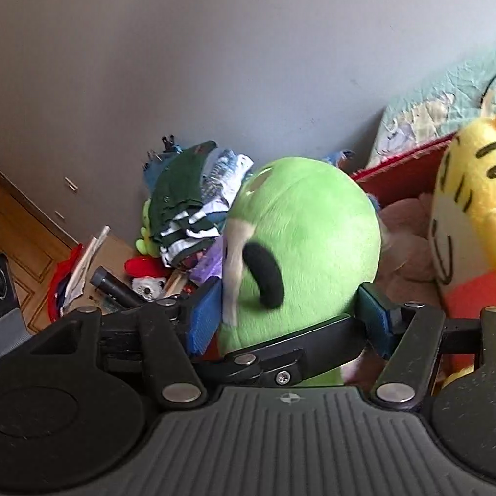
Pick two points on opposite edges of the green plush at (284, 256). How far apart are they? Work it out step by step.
Actual size ≈ 5.9 cm
Endpoints: (225, 254), (378, 260)
Size in pixels = √((378 - 225)² + (260 - 254)²) = 153 px
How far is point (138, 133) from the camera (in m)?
1.014
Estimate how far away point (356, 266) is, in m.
0.130
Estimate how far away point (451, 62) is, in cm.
56.5
